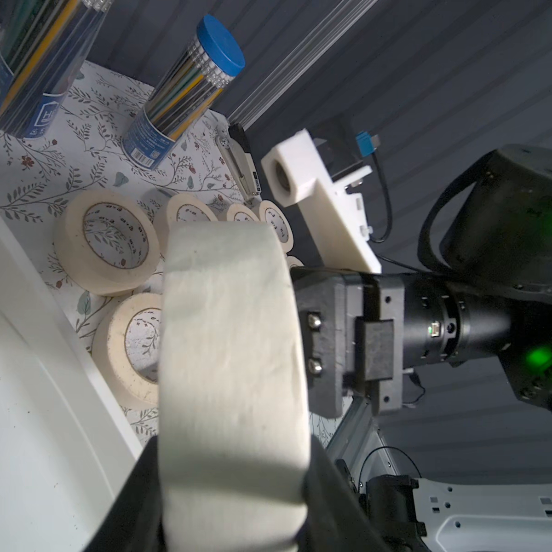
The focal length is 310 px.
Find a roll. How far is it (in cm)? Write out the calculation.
Location: (103, 234)
Opposite edges: (67, 273), (143, 212)
Size in the image = √((143 - 67)² + (273 - 212)²) = 97 px
True size ≈ 11.3 cm
Depth = focal length · true size / size in the image = 310 · 11.3 / 97 = 36.1 cm
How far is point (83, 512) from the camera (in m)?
0.261
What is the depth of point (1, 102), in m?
0.320
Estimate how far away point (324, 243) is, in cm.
19.2
